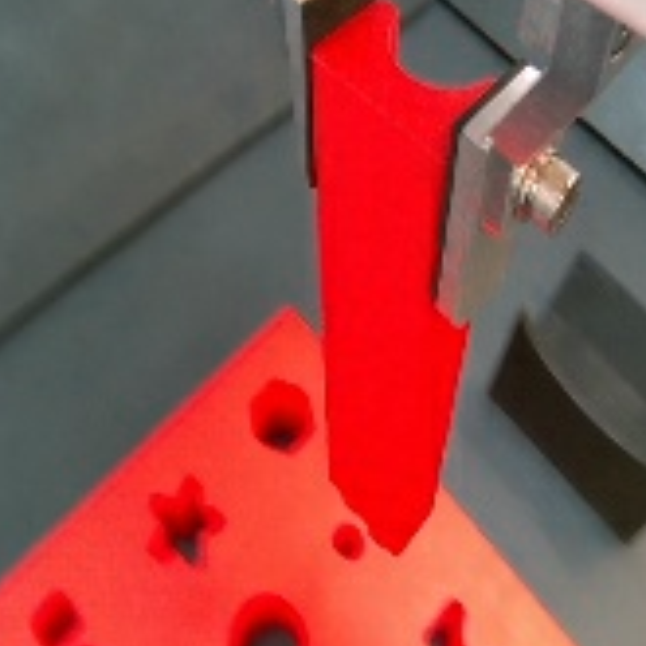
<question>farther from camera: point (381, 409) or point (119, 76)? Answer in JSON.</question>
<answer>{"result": "point (119, 76)"}</answer>
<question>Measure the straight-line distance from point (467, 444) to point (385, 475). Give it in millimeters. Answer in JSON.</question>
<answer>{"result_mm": 217}</answer>
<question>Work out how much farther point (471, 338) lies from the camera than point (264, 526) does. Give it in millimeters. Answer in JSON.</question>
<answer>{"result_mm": 118}</answer>
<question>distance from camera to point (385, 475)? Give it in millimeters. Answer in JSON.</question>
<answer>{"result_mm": 204}</answer>
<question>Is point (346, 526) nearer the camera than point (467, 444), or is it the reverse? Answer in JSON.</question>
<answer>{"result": "point (346, 526)"}</answer>
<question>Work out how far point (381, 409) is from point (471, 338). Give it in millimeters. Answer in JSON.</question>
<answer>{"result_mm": 278}</answer>
